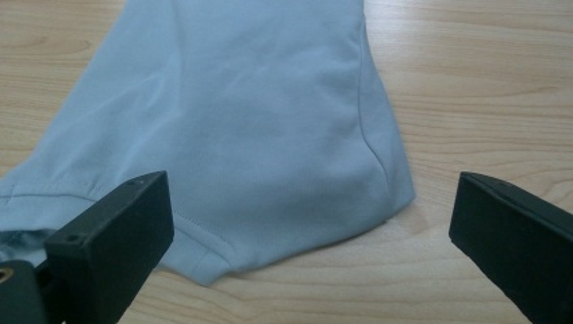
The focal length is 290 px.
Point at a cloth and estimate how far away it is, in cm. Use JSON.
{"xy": [227, 95], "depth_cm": 17.8}
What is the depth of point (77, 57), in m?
0.23
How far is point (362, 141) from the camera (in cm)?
16.9
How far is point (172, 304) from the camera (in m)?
0.15
